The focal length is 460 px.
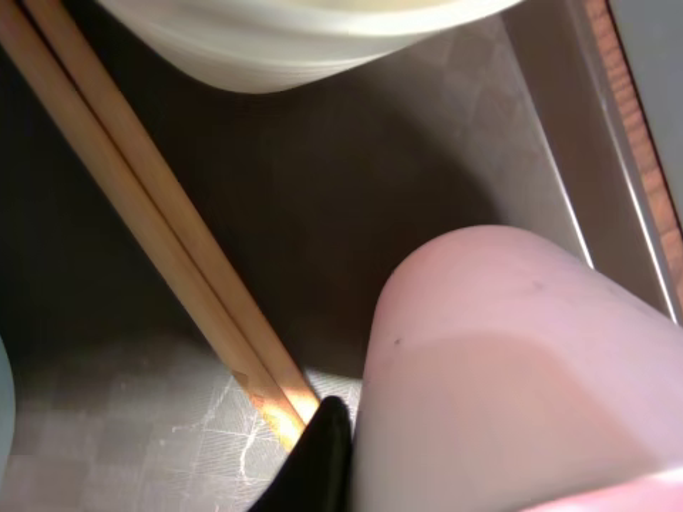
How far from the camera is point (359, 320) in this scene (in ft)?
0.425

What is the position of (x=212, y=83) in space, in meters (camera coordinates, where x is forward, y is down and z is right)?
(0.110, -0.041, -0.030)

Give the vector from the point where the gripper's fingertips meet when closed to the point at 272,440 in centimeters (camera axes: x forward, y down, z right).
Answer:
(3.3, 1.7, -2.0)

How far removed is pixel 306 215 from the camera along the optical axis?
0.398ft

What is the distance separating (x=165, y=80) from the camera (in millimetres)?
109

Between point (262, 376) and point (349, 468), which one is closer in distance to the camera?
point (349, 468)

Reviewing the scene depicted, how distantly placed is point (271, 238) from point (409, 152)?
0.044 m

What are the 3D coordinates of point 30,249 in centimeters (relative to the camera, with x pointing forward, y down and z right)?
(10.6, -0.1, -7.1)

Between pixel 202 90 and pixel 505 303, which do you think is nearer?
pixel 505 303

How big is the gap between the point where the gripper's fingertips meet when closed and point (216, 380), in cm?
4.3

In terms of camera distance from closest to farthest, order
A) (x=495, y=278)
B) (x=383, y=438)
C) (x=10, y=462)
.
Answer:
(x=383, y=438), (x=495, y=278), (x=10, y=462)

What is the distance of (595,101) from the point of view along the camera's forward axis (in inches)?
5.10

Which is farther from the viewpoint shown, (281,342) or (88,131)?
(281,342)

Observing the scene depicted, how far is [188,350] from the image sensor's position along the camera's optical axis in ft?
0.390

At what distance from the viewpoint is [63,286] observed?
109 millimetres

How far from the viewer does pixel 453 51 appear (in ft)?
0.411

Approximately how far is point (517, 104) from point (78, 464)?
0.152 metres

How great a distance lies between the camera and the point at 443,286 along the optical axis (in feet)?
0.316

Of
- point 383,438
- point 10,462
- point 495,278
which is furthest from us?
point 10,462

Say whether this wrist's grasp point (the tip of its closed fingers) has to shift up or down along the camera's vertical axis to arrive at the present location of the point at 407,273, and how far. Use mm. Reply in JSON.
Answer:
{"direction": "up", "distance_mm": 29}

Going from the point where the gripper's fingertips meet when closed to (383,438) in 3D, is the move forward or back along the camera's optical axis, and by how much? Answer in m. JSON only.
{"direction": "back", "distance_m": 0.029}

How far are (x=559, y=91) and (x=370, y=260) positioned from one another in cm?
7.4

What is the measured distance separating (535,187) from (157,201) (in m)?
0.106

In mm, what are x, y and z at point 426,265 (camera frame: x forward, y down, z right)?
(111, 2, 21)

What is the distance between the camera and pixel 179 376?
119 millimetres

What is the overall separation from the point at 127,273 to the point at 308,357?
0.167 ft

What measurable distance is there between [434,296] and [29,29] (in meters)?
0.101
